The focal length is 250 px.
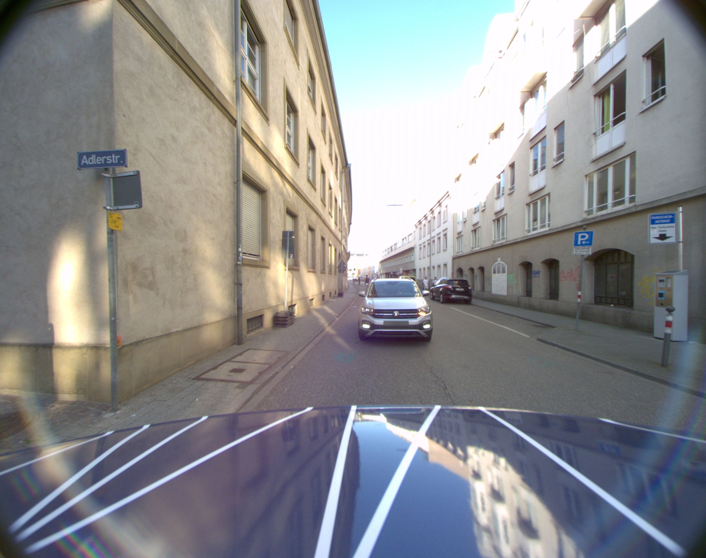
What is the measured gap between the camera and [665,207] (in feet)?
20.3

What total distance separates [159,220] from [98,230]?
2.65 feet

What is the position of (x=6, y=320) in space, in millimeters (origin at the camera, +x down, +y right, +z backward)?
(482, -4380, -3118)

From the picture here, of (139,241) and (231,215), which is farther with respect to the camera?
(231,215)

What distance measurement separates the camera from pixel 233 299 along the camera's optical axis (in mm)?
5525

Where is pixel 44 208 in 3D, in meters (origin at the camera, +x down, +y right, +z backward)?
(-0.88, -3.75, -3.00)

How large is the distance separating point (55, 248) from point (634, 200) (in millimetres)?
12568

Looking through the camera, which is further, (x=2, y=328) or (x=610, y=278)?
(x=610, y=278)

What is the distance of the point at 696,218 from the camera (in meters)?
5.77

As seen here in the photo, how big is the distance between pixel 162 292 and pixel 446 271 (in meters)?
25.6

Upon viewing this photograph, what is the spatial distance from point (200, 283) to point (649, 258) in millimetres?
10630

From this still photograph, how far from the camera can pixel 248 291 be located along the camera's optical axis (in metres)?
6.19

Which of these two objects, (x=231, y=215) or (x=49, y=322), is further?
(x=231, y=215)

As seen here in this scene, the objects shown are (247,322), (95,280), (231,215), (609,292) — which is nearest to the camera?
(95,280)

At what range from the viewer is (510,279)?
535 inches

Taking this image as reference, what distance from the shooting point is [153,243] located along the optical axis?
3.55m

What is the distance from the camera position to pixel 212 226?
479 centimetres

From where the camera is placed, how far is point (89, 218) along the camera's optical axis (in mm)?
2925

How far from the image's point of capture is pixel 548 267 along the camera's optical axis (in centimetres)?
1110

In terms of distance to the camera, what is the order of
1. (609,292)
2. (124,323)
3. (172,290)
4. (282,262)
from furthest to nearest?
1. (609,292)
2. (282,262)
3. (172,290)
4. (124,323)

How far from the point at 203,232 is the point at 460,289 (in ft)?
45.8

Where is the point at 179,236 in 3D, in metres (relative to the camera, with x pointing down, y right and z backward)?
(-0.74, -2.85, -4.04)

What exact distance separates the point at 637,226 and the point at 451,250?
55.0 ft
